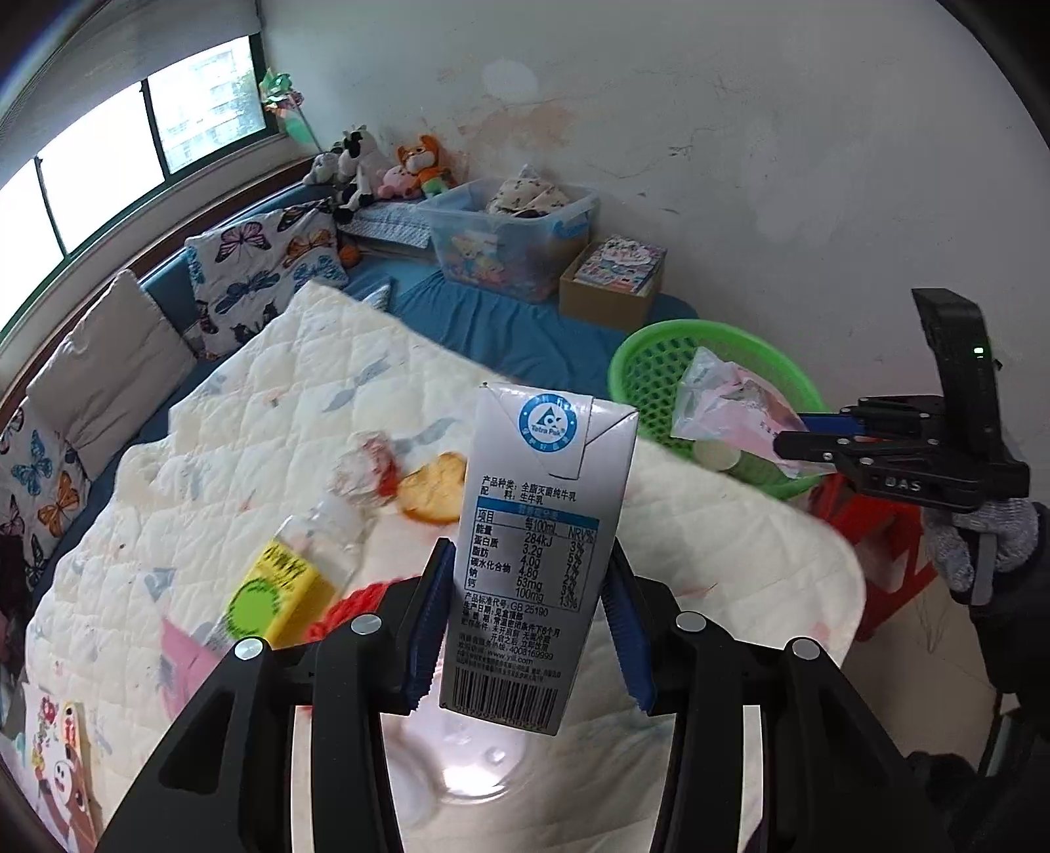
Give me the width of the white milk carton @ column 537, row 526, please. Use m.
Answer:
It measures about 0.040 metres.
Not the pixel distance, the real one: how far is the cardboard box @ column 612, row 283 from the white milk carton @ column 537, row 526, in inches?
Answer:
The distance is about 36.8 inches.
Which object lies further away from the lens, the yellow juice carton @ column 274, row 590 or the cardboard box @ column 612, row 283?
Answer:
The cardboard box is the more distant one.
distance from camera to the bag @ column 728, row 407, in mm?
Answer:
About 227 millimetres from the camera.
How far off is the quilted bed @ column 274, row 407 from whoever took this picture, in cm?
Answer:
Maybe 37.7 centimetres.
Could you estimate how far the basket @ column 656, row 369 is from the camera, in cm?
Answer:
It's roughly 50.6 centimetres from the lens.
